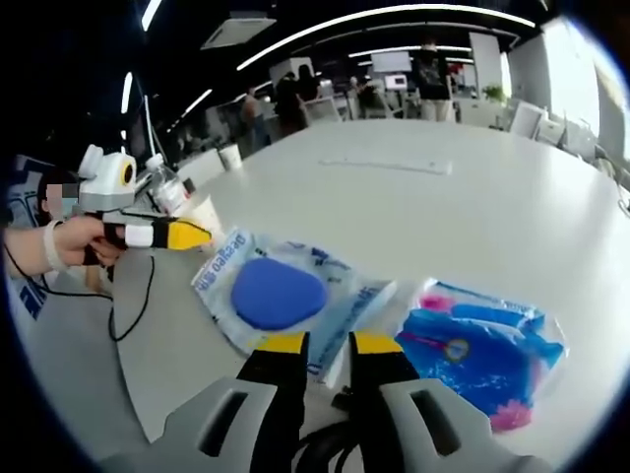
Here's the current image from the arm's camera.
(1) What depth does the camera see pixel (423, 345) at (centimeters)? Round it.
Solution: around 12 cm
(2) depth of the white tabletop at (462, 213)
(Unit: centimeters) Round it.
Solution: around 23 cm
(3) Depth reading at pixel (289, 265) (centimeters)? Round it.
Solution: around 22 cm
(4) Seen from the camera, which is farther off, pixel (332, 360) or pixel (405, 283)?
Solution: pixel (405, 283)
(5) I'm checking: pixel (265, 131) further than 250 cm from the camera?
Solution: yes
(6) Need depth of pixel (387, 281) from the camera. (Unit: centimeters) Round it.
Solution: around 17 cm
